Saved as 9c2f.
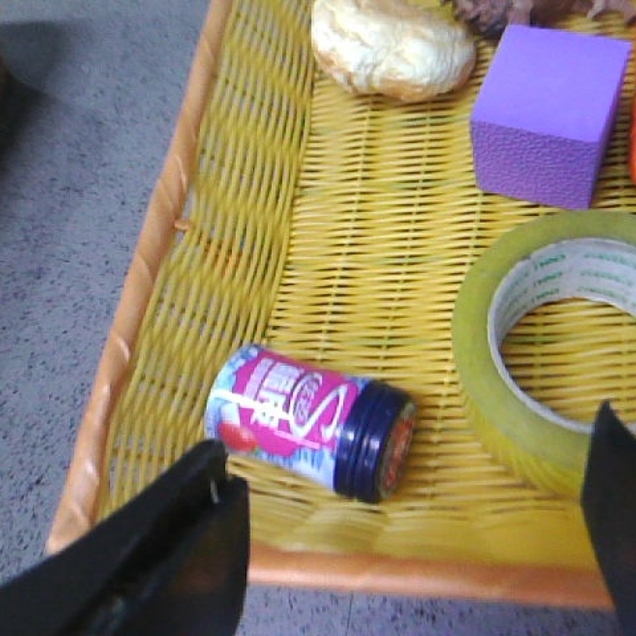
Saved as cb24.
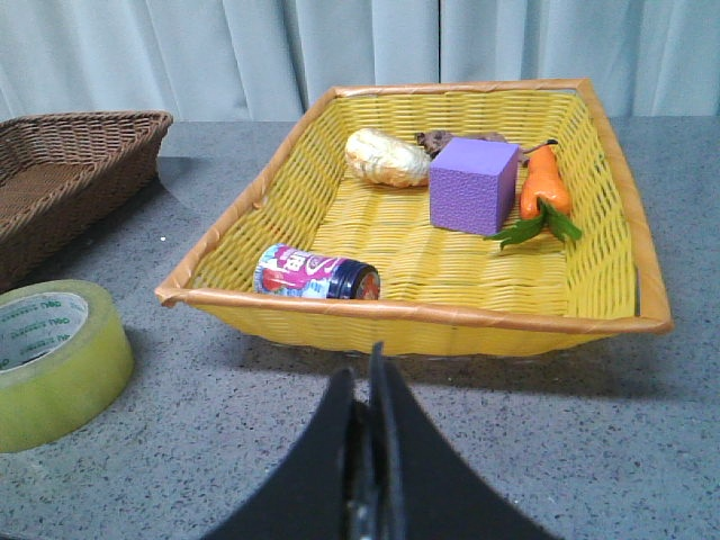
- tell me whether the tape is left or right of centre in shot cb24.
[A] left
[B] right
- [A]
